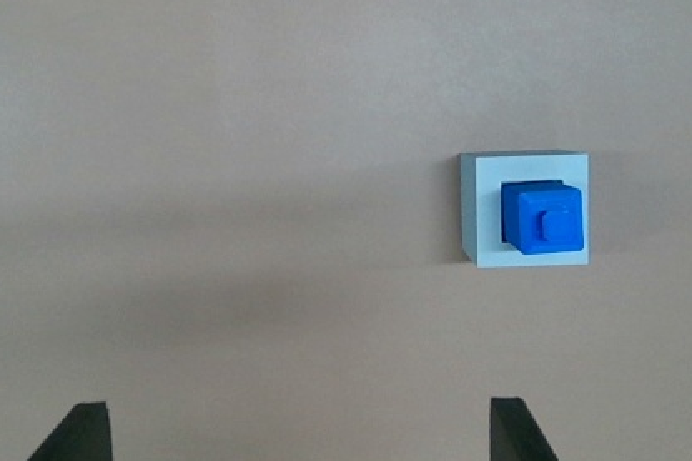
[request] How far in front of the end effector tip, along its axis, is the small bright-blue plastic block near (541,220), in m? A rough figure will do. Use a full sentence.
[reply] The remaining forward travel before the fingers are even with the small bright-blue plastic block near (541,220) is 0.30 metres.
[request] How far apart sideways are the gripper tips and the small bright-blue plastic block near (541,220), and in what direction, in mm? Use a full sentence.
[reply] The sideways correction needed to align the end effector with the small bright-blue plastic block near (541,220) is 147 millimetres to the right.
